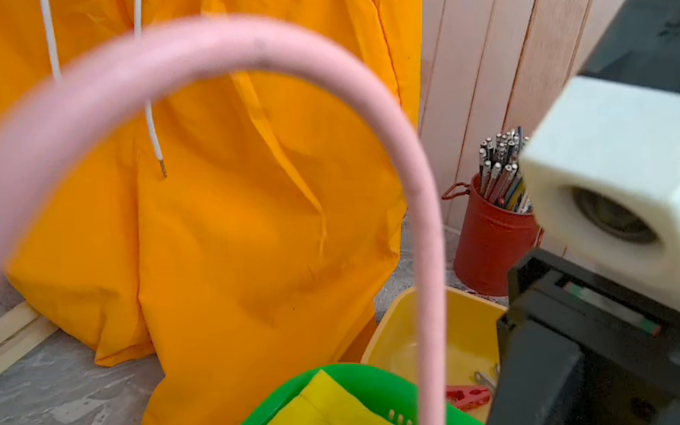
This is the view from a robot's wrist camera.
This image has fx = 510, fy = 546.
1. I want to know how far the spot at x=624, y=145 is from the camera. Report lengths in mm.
About 79 mm.
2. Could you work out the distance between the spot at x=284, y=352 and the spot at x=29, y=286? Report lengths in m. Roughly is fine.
Around 0.21 m, point to point.
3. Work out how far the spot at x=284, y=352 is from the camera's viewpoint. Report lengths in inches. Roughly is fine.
Depth: 19 in.
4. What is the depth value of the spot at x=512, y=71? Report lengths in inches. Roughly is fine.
Looks like 26 in.
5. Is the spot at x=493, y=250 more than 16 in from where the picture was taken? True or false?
true
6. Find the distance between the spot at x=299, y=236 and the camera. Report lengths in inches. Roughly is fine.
20 in, roughly.
